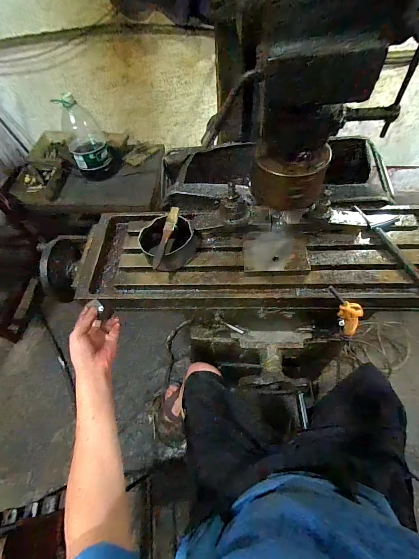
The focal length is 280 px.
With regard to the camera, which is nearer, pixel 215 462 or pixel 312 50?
pixel 312 50

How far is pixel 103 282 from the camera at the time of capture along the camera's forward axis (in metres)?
0.600

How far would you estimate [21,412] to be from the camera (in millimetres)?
1298

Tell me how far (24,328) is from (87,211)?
72.1 cm

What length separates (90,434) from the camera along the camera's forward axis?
1.255 feet

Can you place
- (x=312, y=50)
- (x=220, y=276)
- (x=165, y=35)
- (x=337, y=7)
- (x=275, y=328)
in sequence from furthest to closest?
(x=165, y=35)
(x=275, y=328)
(x=220, y=276)
(x=312, y=50)
(x=337, y=7)

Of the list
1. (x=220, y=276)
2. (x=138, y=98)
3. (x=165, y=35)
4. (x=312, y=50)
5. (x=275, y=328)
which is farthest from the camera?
(x=138, y=98)

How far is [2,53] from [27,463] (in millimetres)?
1977

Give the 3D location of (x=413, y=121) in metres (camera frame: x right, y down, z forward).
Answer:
(1.111, -0.861, 1.502)

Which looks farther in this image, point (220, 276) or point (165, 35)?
point (165, 35)

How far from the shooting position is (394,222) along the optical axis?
60.0 cm

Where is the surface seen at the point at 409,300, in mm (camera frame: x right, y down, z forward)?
(393, 41, 542)

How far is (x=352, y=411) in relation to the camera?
0.617 metres

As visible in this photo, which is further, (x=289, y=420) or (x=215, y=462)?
(x=289, y=420)

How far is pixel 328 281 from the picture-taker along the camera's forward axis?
0.549 m

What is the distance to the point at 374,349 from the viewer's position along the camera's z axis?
1.314 m

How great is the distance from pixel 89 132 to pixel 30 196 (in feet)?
1.505

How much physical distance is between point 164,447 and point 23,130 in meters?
1.915

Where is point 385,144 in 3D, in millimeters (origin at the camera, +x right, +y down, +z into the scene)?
(1073, -823, 1682)

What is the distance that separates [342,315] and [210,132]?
419 millimetres

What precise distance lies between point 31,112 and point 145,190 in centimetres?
79.7

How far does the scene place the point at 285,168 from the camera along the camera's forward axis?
1.473 feet

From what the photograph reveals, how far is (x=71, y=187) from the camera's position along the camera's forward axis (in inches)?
56.77
